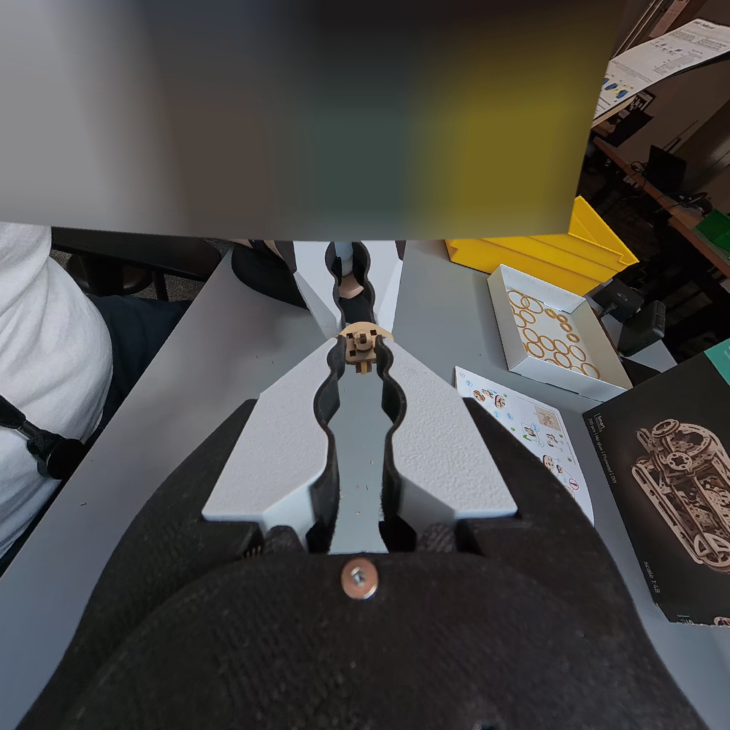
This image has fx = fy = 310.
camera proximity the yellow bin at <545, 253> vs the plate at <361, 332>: The plate.
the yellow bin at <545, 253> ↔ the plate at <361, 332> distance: 444 mm.
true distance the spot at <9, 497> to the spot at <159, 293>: 783 mm.
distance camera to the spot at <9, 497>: 221 mm.
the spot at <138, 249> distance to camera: 419 mm.
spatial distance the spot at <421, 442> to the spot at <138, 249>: 502 mm.
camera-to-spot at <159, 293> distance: 867 mm.
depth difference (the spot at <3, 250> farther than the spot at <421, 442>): 124 mm.
